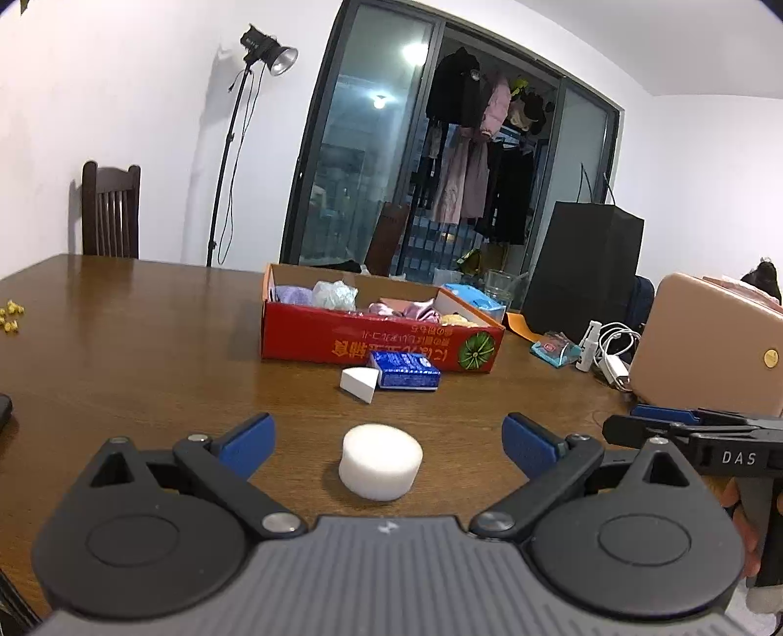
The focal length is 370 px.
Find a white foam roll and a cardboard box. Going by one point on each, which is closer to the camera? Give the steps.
White foam roll: pixel (381, 458), depth: about 24.4 cm
Cardboard box: pixel (311, 334), depth: about 41.3 cm
Depths: 24.4 < 41.3
Closer to the camera: white foam roll
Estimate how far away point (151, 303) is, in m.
0.48
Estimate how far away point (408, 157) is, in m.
2.04
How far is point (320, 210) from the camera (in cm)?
209.9
